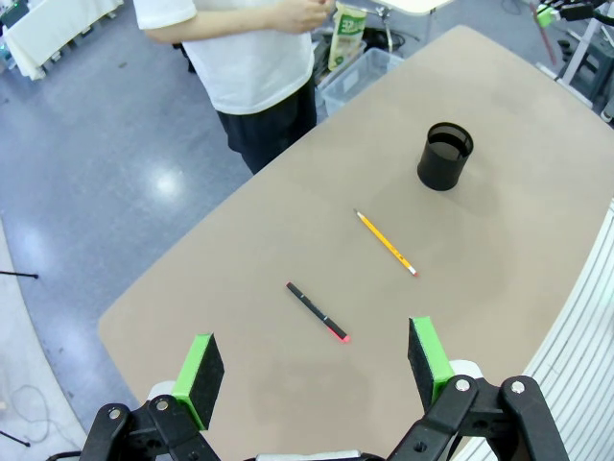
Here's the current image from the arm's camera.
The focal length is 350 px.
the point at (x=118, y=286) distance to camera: 63.5 in
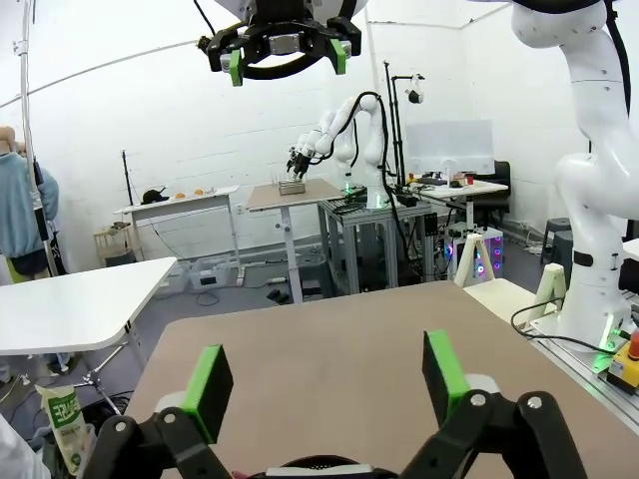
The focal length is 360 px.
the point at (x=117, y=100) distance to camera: 127.4 in
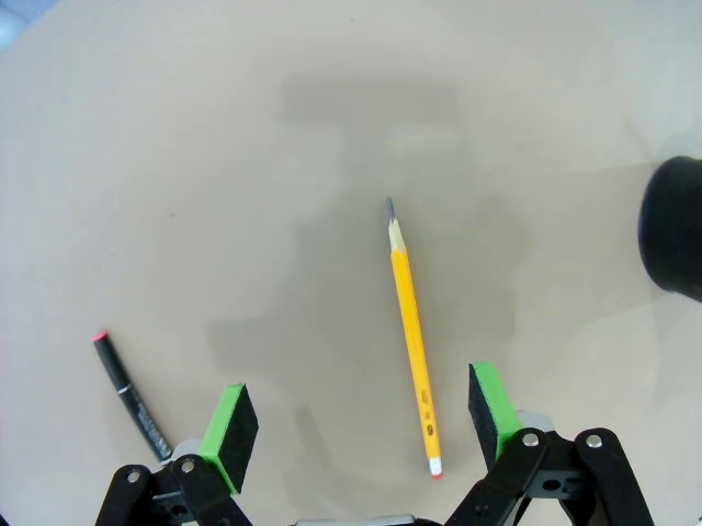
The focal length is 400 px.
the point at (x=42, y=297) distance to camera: 7.7 in
